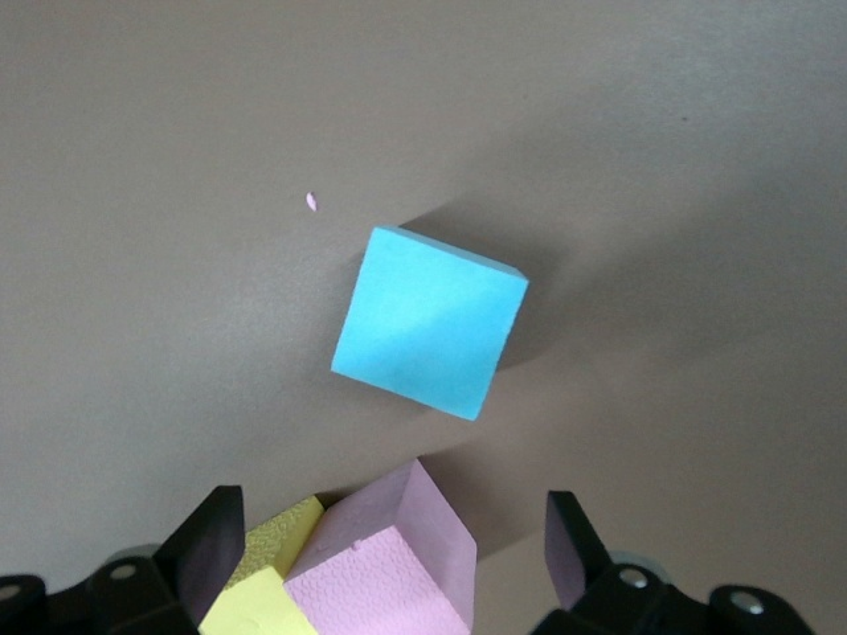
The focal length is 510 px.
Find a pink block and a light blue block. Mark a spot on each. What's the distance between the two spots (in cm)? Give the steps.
Pink block: at (387, 565), depth ~ 21.3 cm
Light blue block: at (433, 304), depth ~ 19.3 cm
Offset in the image plane ~ 11.0 cm
Depth offset = 21.3 - 19.3 = 2.0 cm
Total distance = sqrt(offset in the image plane**2 + depth offset**2) = sqrt(11.0**2 + 2.0**2) = 11.2 cm
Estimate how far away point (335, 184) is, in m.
0.25
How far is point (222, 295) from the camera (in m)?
0.26
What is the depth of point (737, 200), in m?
0.23
